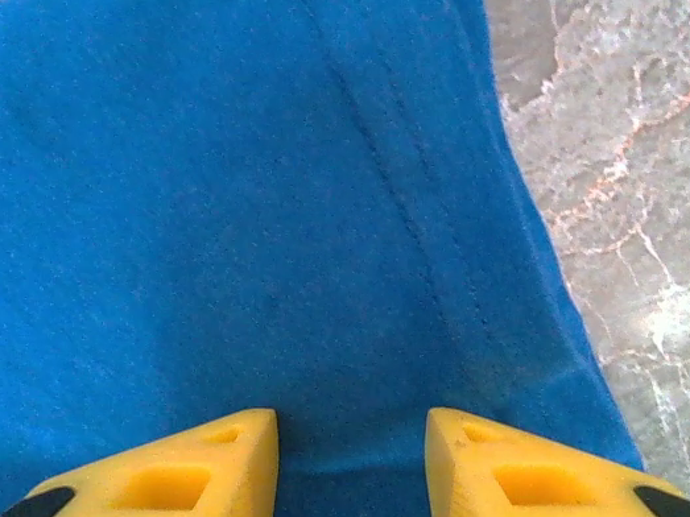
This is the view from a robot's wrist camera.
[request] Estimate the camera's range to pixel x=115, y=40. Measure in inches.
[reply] roughly 3.0 inches
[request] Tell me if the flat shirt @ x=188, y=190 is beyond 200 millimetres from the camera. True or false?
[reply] false
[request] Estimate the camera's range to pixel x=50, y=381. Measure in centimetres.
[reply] roughly 9.2 centimetres
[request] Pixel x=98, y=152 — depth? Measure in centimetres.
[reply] roughly 8.2 centimetres
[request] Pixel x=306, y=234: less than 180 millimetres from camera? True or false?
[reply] true
